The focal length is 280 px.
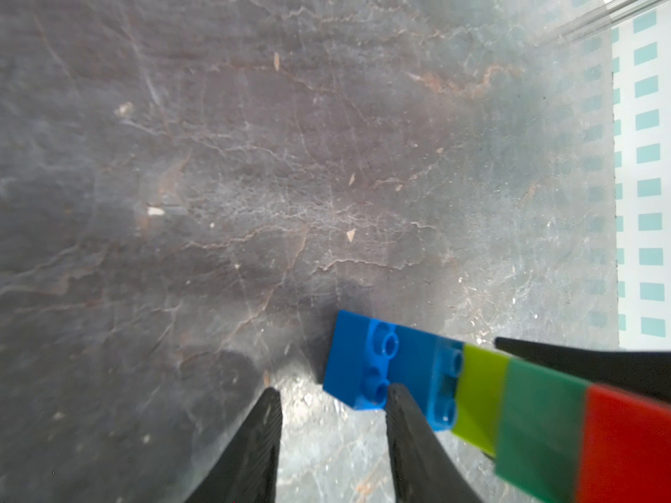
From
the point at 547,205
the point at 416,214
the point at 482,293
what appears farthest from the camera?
the point at 547,205

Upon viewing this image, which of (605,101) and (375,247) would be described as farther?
(605,101)

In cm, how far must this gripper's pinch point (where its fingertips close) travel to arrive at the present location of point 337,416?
3.5

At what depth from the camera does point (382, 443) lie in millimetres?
142

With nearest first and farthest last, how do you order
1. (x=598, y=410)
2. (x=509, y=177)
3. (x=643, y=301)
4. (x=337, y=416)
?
(x=598, y=410) < (x=337, y=416) < (x=509, y=177) < (x=643, y=301)

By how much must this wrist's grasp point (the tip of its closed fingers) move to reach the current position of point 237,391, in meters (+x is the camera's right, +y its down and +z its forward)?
(-0.033, -0.003, 0.002)

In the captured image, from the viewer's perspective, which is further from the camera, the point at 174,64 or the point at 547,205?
the point at 547,205

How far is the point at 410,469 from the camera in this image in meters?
0.07

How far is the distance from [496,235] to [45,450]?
10.17 inches

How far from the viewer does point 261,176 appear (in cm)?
10.5

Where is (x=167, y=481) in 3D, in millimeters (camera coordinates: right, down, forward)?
(-51, 65, 85)

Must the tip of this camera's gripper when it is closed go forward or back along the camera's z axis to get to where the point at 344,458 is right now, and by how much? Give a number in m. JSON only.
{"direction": "forward", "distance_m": 0.031}

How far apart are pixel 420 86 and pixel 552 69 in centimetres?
26.4

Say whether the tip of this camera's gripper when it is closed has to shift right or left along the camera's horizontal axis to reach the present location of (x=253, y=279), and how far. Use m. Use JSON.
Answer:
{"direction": "left", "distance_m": 0.028}

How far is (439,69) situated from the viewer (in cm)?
17.8

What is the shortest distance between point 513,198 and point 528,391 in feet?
0.68

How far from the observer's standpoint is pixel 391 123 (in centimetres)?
14.9

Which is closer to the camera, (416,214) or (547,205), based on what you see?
(416,214)

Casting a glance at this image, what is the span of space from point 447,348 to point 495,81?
0.726 ft

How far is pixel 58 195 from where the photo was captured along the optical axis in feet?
0.23

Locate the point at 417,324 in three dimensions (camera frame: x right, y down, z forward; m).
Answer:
(0.046, 0.038, 0.160)

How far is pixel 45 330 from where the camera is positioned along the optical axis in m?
0.07

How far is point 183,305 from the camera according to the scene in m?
0.09

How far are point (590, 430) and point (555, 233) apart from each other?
1.009 feet

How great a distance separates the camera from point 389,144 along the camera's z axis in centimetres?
14.8

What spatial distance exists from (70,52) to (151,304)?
67 mm

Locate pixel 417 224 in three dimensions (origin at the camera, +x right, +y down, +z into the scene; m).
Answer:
(0.046, -0.015, 0.162)
